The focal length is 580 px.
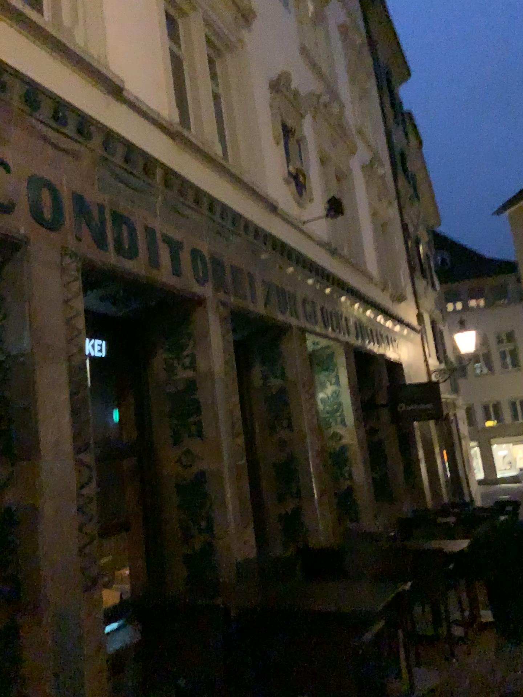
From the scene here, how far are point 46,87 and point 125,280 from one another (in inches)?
49.3

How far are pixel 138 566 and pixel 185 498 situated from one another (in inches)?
28.3

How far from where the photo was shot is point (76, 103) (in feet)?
12.0

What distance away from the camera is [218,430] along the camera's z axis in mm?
4559

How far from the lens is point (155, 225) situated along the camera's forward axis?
4.24 metres

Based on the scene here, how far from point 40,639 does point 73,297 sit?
1779 millimetres

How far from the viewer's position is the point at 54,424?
118 inches

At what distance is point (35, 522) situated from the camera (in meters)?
2.87

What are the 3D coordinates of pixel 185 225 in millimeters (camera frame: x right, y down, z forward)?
(-595, -912, 4574)

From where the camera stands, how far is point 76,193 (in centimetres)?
352

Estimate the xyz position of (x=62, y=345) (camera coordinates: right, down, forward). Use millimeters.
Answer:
(-1085, 26, 3168)

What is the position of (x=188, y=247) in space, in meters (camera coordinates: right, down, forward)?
(-0.57, -0.74, 4.55)

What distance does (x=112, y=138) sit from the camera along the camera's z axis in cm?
395

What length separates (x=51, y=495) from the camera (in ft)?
9.60

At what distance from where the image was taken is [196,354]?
4.57 metres

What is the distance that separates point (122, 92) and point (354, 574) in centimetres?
389
